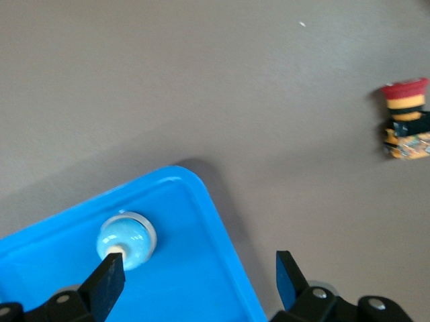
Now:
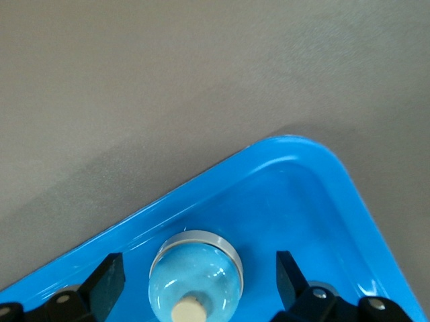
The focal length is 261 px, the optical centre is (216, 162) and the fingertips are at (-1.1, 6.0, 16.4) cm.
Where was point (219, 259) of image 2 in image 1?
[139, 229]
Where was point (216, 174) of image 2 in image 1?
[140, 181]
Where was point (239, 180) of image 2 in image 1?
[152, 186]
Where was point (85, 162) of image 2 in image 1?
[70, 164]
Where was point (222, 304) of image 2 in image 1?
[138, 254]
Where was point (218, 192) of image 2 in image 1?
[140, 191]
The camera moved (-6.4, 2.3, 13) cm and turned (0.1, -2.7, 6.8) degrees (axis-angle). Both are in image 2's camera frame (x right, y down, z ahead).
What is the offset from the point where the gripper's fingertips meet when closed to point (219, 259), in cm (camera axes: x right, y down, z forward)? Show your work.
Match in image 1: (139, 229)
Lens distortion: small
Corrected for the turn = (139, 229) rotated by (-0.1, 2.7, -6.8) degrees = (160, 237)
Parallax in x = 160 - 219 = -59 px
Pixels from centre = 160 - 216 = -56 px
Depth = (focal length * move right - pixels from centre * move ahead) / parallax = (261 * (-6.4) - (-56) * 13) / (-59) = (-1670.4 - (-728)) / (-59) = -942.4 / (-59) = 16.0 cm
Right of the camera = (x - centre x) * depth / focal length = (219 - 216) * 16.0 / 261 = 0.2 cm
Down from the camera = (y - centre y) * depth / focal length = (259 - 162) * 16.0 / 261 = 5.9 cm
From the fingertips = (right, down, depth) - fingertips = (0.2, 5.9, 16.0) - (-1.1, 6.0, 16.4) = (1.3, -0.1, -0.4) cm
Between the fingers? yes
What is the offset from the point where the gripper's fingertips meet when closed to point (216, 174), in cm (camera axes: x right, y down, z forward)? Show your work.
Match in image 1: (140, 181)
Lens distortion: small
Corrected for the turn = (140, 181) rotated by (-0.1, 2.7, -6.8) degrees = (156, 189)
Parallax in x = 156 - 216 = -60 px
Pixels from centre = 156 - 216 = -60 px
Depth = (focal length * move right - pixels from centre * move ahead) / parallax = (261 * (-6.4) - (-60) * 13) / (-60) = (-1670.4 - (-780)) / (-60) = -890.4 / (-60) = 14.8 cm
Right of the camera = (x - centre x) * depth / focal length = (216 - 216) * 14.8 / 261 = 0.0 cm
Down from the camera = (y - centre y) * depth / focal length = (174 - 162) * 14.8 / 261 = 0.7 cm
From the fingertips = (right, down, depth) - fingertips = (0.0, 0.7, 14.8) - (-1.1, 6.0, 16.4) = (1.1, -5.3, -1.6) cm
Between the fingers? no
